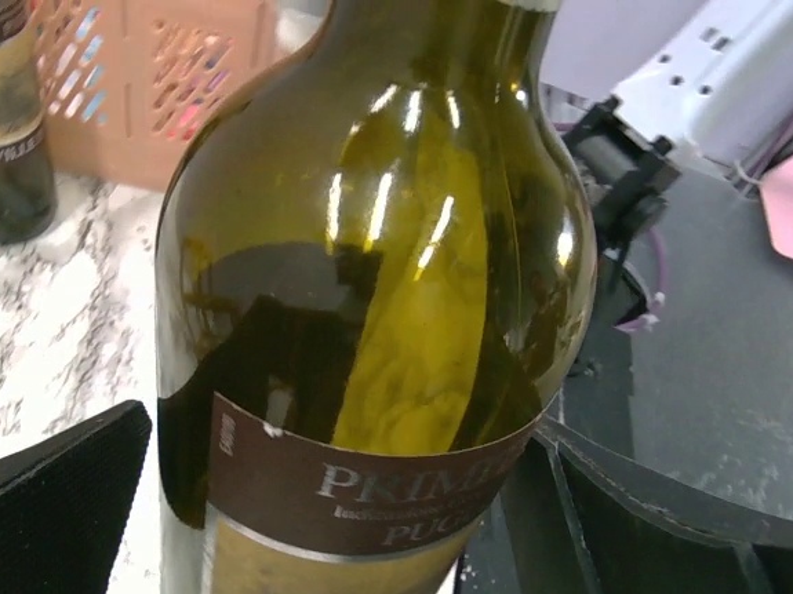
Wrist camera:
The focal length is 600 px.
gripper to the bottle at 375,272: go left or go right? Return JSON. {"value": "right"}
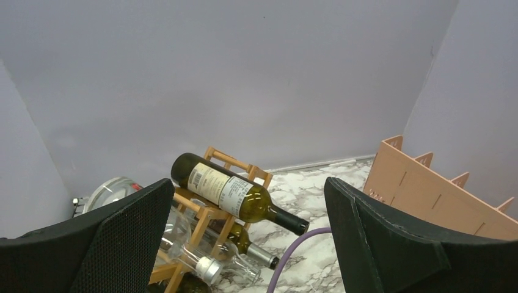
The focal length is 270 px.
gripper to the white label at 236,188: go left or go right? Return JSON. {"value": "left"}
